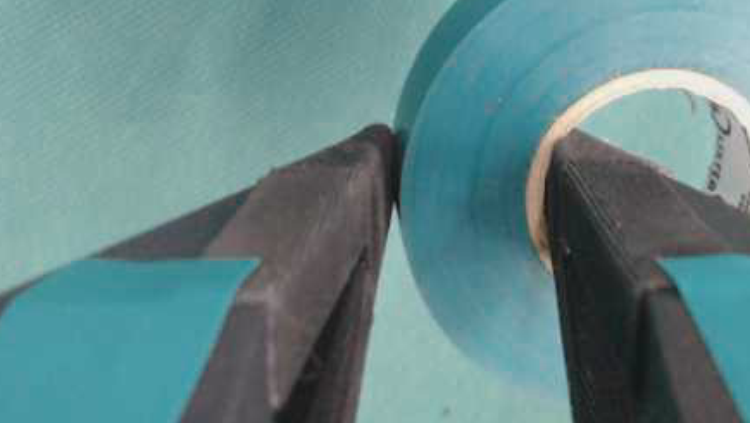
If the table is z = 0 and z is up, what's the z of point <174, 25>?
It's 0.0 cm up.

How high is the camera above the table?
The camera is at 22.3 cm.

